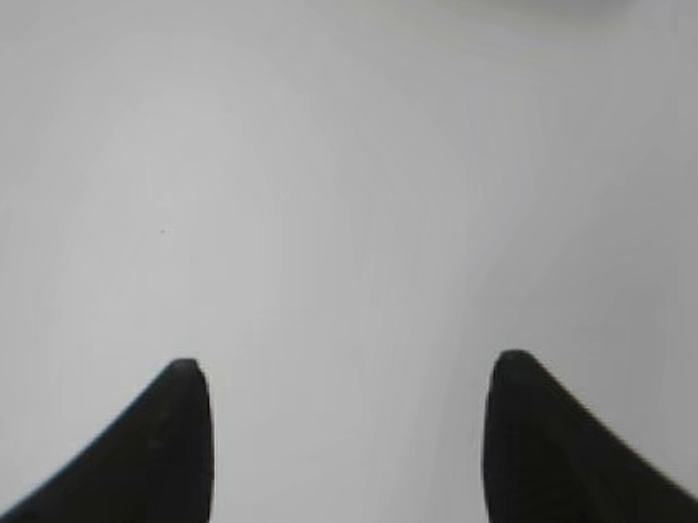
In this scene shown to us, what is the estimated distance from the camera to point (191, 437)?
0.106 meters

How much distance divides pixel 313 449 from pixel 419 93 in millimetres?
177

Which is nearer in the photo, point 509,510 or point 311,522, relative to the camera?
point 509,510

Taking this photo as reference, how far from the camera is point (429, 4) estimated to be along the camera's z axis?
39.9cm

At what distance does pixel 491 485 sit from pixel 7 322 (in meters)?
0.316

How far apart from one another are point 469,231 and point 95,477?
31.8cm

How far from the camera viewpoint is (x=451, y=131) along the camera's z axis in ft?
1.295

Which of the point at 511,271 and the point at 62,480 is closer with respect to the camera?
the point at 62,480

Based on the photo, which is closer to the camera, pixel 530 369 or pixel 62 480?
pixel 62 480

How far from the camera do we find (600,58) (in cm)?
40.0

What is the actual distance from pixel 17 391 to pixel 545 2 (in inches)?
12.29

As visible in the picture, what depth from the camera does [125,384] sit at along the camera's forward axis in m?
0.380

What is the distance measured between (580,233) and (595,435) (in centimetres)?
31.2

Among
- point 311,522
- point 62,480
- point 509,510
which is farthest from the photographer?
point 311,522

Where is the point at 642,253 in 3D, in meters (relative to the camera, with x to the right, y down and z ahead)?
(0.142, -0.004, 0.393)

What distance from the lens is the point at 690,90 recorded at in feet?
1.311

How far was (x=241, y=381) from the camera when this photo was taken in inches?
15.04

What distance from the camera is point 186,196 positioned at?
0.388 m

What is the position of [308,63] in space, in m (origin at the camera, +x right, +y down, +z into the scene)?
(-0.020, -0.096, 0.395)

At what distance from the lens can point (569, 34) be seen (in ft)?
1.312

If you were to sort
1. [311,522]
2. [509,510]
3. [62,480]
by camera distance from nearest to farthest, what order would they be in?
[62,480], [509,510], [311,522]

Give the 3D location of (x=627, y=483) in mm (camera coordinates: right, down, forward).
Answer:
(29, 23, 84)

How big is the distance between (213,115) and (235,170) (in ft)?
0.094
